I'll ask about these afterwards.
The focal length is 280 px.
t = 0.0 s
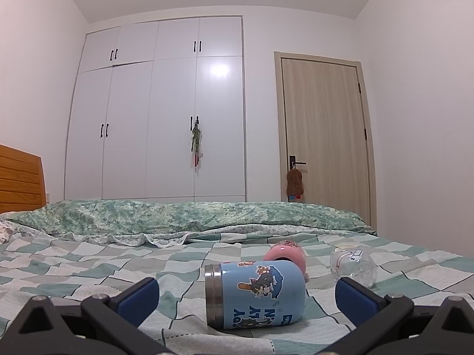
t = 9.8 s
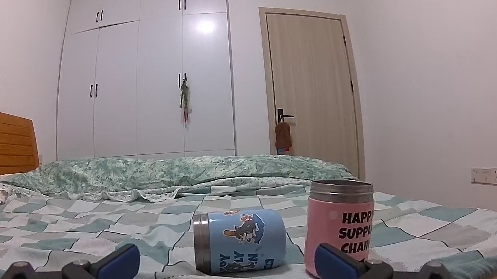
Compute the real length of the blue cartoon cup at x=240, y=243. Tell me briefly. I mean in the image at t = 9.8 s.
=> That's around 0.115 m.
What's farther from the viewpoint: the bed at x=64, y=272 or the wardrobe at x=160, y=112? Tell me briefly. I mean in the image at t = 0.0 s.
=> That's the wardrobe.
